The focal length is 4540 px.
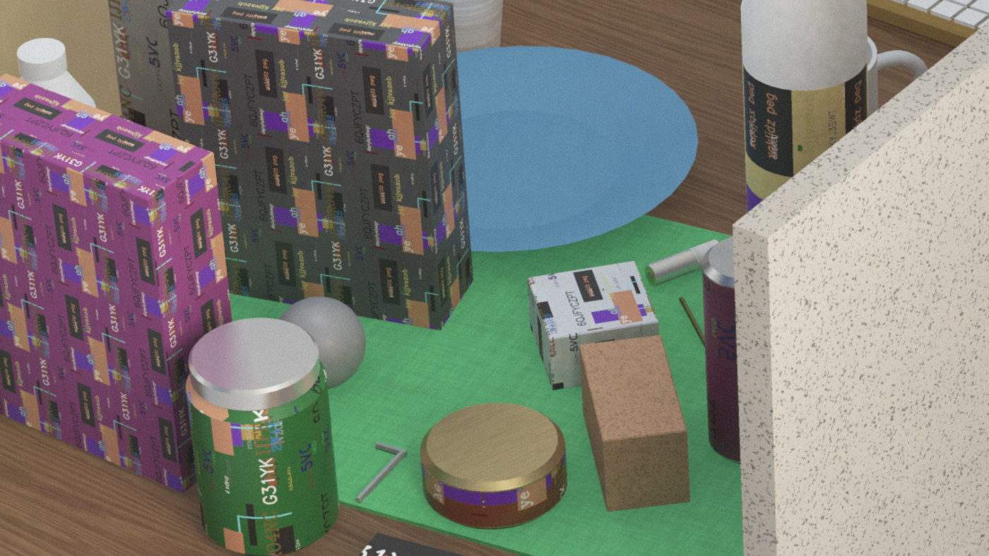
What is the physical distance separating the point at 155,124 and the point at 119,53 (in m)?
0.053

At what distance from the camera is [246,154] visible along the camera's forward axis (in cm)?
278.4

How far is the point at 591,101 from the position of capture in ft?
9.830

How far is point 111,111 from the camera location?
132.43 inches

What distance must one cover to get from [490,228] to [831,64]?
0.918 feet

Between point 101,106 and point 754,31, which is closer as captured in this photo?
point 754,31

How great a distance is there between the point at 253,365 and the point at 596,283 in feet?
0.916

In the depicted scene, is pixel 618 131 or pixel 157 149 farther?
pixel 618 131

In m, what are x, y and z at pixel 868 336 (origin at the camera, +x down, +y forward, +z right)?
(0.028, 2.194, 0.181)

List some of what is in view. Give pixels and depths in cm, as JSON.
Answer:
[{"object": "battery", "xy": [677, 264], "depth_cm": 283.1}, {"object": "can", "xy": [494, 466], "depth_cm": 263.2}]

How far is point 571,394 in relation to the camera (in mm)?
2745

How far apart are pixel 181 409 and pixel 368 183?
0.659 ft

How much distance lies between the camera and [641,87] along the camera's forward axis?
299.0 cm

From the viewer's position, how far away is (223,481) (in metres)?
2.600

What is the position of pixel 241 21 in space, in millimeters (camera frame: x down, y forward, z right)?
(-154, 2728, -152)

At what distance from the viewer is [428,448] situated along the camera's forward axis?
2650mm

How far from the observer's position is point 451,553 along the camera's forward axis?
8.430ft

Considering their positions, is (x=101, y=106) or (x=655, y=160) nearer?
(x=655, y=160)
